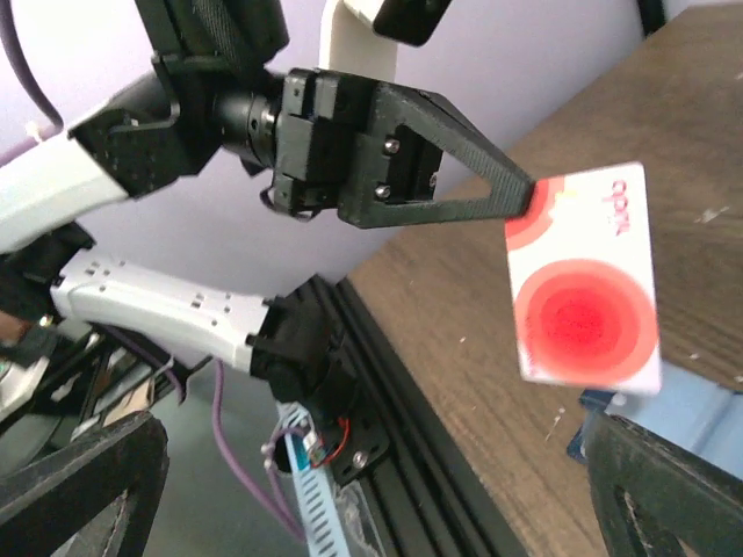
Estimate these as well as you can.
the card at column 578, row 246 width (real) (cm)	5.3
